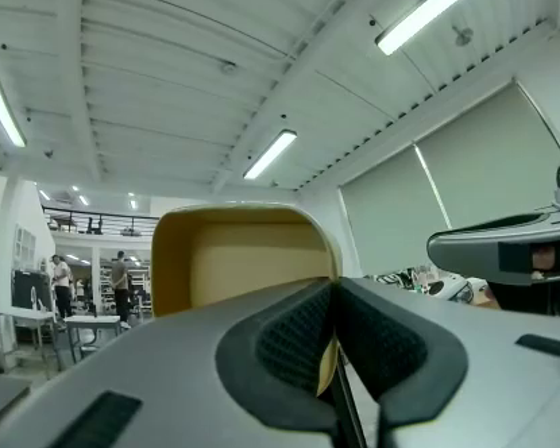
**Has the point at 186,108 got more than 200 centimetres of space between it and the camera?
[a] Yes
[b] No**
a

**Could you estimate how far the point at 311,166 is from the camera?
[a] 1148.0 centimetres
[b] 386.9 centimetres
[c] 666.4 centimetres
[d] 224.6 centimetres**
b

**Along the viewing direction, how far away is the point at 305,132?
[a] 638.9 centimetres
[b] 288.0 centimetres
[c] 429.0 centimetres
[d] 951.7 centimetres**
b

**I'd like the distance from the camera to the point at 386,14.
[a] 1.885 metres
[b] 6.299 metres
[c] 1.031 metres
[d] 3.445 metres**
c

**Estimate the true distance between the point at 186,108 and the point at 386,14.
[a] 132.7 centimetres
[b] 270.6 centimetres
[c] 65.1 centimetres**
b

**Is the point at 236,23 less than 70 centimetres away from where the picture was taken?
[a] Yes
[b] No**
b

